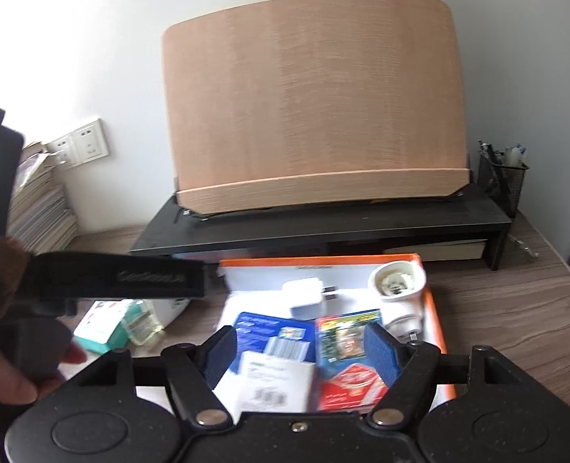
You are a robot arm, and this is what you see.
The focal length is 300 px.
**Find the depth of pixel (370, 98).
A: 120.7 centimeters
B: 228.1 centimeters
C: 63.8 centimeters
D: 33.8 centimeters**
D

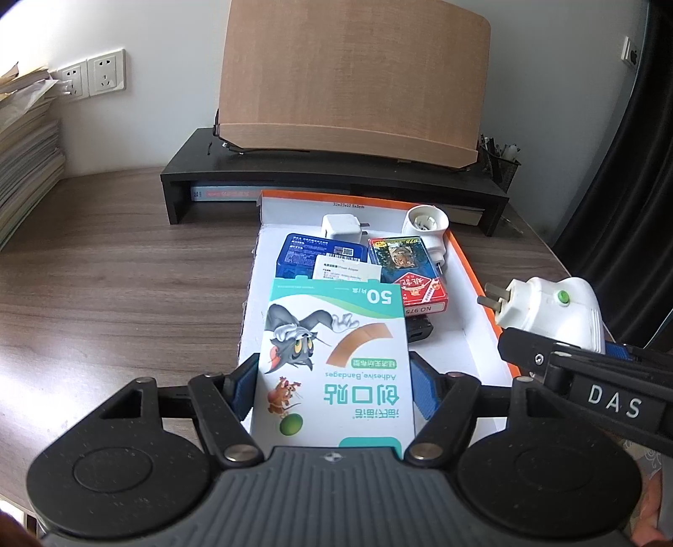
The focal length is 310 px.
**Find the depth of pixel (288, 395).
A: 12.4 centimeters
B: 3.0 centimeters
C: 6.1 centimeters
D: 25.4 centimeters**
A

